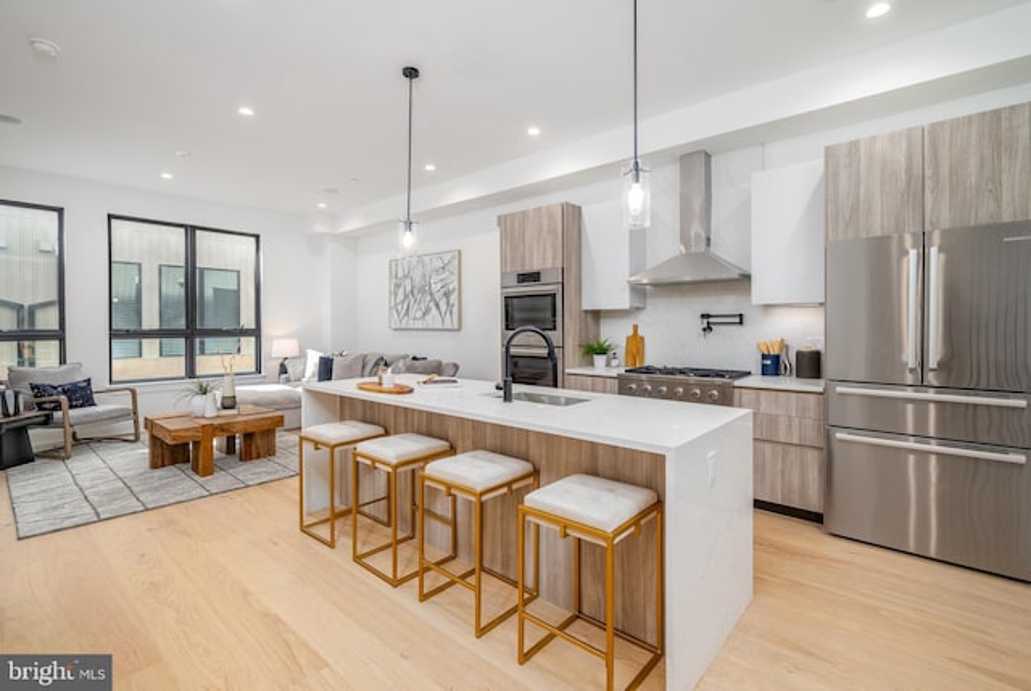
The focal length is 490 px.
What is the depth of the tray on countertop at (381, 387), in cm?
286.9
